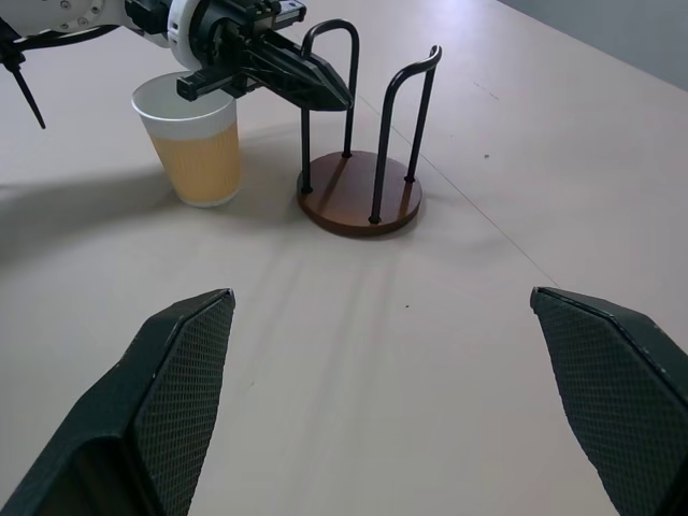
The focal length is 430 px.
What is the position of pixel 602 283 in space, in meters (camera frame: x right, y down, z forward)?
(0.190, 0.018, 0.302)

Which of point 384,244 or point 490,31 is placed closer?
point 384,244

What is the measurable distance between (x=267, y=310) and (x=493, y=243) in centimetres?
17.8

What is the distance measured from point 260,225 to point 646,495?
290mm

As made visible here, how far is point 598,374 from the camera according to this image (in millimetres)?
77

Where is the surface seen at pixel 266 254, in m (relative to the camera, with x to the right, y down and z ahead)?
(-0.052, -0.003, 0.306)

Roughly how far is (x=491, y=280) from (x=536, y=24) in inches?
22.25

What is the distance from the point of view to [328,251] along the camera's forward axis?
31.0 cm

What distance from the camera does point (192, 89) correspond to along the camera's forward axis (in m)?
0.250

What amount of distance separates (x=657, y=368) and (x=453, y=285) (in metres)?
0.231

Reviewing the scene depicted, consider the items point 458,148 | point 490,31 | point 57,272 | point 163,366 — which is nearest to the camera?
point 163,366

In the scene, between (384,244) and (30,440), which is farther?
(384,244)

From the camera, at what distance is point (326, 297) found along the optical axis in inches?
11.08

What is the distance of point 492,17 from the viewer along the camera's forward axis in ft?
2.181

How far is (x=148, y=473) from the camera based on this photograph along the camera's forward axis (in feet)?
0.198

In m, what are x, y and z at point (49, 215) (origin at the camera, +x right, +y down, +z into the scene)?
(-0.223, -0.033, 0.325)

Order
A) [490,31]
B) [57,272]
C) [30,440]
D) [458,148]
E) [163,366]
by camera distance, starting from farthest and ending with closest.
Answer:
[490,31] > [458,148] > [57,272] > [30,440] > [163,366]

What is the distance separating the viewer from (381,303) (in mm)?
280

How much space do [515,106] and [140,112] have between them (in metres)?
0.386

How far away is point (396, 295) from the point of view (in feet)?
0.938

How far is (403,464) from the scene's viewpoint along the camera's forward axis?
0.696 feet

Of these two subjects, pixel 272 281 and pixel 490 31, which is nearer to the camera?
pixel 272 281
